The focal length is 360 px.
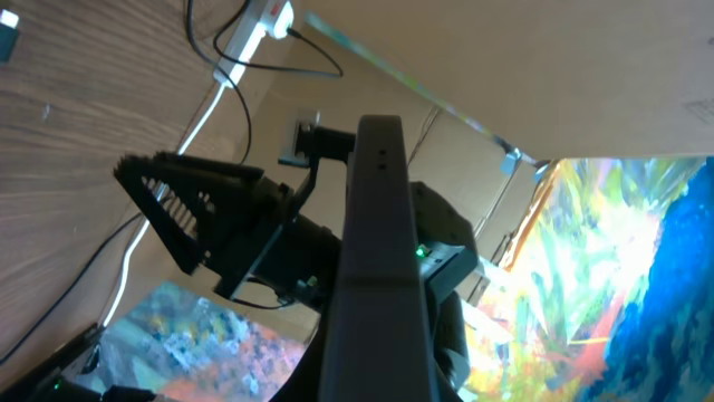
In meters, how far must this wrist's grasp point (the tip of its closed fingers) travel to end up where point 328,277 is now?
0.16

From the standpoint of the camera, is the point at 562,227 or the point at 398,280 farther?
the point at 562,227

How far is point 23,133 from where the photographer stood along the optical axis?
0.25m

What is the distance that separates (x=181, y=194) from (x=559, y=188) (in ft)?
3.83

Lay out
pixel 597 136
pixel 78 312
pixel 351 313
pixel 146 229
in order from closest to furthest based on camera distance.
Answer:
pixel 351 313 < pixel 78 312 < pixel 146 229 < pixel 597 136

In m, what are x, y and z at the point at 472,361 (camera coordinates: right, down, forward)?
(0.375, 0.524, 1.183)

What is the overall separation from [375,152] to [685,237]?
1.56 metres

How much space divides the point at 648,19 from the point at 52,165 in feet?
2.05

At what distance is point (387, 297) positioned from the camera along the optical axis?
0.215 ft

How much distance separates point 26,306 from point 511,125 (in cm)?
97.1

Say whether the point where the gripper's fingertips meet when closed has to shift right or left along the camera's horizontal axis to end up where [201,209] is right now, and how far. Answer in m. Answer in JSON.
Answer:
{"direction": "left", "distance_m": 0.097}

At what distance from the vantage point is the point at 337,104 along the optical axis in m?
1.01

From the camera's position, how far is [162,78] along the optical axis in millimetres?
397

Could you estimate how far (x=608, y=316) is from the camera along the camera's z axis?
1.22 metres

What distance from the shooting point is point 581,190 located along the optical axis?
44.85 inches

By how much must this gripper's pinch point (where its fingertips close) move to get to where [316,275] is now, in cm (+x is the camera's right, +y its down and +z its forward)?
(-2.8, 1.8, 15.7)

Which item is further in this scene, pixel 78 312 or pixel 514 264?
pixel 514 264

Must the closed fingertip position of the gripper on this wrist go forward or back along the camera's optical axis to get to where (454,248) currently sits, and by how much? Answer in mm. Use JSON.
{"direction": "forward", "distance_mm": 134}

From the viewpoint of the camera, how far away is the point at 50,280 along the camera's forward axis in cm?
38.9

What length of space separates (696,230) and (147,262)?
1.63 metres

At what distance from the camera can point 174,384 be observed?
1061 millimetres

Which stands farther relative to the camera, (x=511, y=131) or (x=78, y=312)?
(x=511, y=131)

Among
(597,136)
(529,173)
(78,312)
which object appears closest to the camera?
(78,312)

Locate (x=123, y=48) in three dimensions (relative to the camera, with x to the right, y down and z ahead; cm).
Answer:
(-20.1, -13.1, 30.6)

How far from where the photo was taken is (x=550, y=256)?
3.809 feet

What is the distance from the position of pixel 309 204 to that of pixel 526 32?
0.68 m

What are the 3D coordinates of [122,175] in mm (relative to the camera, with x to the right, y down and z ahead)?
(-146, -16, 223)
